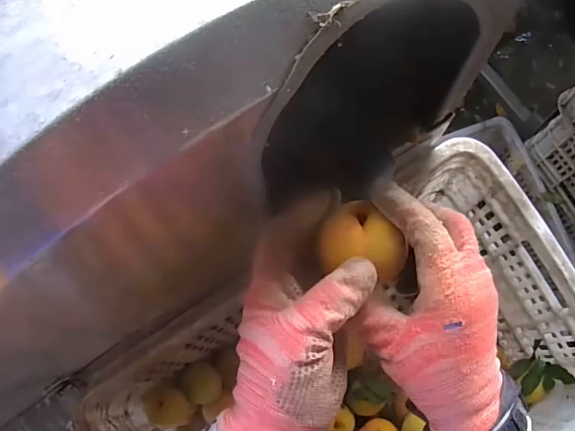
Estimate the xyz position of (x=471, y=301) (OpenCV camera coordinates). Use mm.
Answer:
(100, 43, 239)

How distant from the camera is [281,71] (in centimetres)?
20.5

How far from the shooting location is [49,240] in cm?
18.9

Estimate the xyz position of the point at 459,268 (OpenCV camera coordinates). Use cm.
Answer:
(9.5, 2.6, 24.6)

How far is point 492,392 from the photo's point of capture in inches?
9.91

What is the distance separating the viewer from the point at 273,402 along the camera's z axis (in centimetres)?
23.4

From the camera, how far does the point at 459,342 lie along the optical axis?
237mm

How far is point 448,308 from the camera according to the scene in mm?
239

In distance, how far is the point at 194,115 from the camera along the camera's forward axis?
0.649ft

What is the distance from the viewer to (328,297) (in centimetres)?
24.5

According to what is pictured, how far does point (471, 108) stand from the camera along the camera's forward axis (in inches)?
65.76

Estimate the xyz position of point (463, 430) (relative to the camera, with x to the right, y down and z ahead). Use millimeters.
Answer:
(108, 124, 247)
